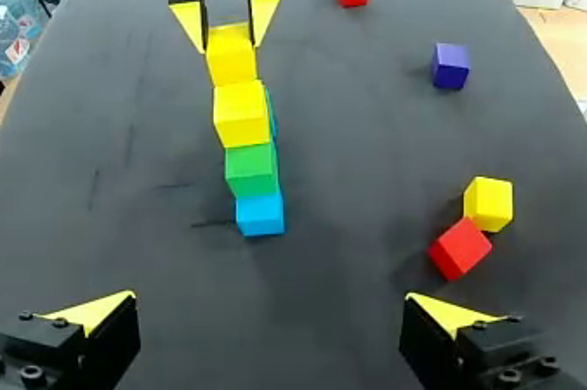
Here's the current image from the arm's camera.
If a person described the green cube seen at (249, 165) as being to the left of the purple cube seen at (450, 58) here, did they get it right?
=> Yes.
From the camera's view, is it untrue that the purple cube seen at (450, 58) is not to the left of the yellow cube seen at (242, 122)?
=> No.
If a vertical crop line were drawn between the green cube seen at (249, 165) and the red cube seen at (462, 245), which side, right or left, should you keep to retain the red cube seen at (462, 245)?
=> Right.
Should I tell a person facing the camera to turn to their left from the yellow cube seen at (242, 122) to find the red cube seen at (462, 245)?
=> Yes.
